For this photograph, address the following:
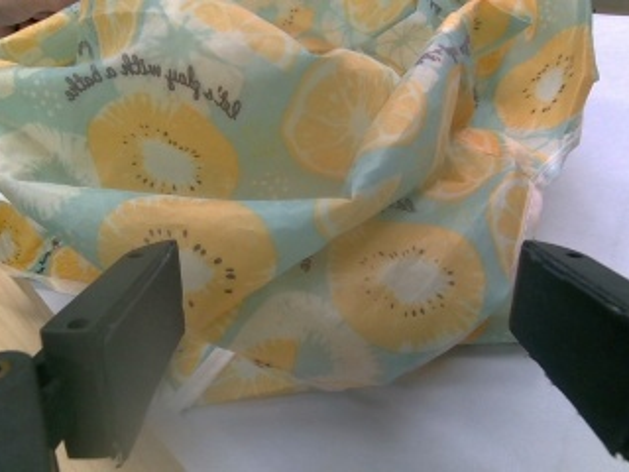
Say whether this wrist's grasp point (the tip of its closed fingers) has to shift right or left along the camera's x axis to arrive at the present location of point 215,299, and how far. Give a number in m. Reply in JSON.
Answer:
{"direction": "left", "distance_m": 0.033}

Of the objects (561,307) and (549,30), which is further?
(549,30)

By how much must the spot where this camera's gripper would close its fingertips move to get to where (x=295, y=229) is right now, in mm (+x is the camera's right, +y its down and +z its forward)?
(-12, -8, 7)

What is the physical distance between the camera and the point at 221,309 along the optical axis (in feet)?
0.382

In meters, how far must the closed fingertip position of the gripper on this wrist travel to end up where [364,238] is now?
0.031

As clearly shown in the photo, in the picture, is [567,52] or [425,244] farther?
[567,52]

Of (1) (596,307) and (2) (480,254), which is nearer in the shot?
(1) (596,307)

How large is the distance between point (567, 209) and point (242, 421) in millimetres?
191

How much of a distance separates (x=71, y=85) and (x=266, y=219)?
7.3 cm

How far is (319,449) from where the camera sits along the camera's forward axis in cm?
15.5

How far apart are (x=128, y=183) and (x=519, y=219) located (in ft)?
0.442

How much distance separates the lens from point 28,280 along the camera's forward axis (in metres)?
0.239

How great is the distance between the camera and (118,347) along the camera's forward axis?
68mm

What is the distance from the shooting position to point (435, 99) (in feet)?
0.451

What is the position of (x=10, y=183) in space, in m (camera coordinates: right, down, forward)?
(-0.077, -0.013, 0.106)

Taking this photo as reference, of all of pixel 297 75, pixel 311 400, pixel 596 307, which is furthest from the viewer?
pixel 311 400

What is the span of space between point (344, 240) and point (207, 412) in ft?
0.303

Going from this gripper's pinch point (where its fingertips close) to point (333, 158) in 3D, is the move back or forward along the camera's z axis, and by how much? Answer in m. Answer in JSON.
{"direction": "forward", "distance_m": 0.030}

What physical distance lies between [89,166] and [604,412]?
151 millimetres

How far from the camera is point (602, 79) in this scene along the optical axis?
1.033 feet

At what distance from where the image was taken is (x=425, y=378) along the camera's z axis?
16.9 centimetres

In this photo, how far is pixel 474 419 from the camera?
154 mm

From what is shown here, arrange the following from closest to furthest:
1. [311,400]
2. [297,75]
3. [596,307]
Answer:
[596,307] < [297,75] < [311,400]

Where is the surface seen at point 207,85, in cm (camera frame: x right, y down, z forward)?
(-3.2, -4.6, 12.9)

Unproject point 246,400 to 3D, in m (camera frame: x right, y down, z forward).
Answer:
(-0.028, 0.067, 0.173)

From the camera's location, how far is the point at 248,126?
5.28 inches
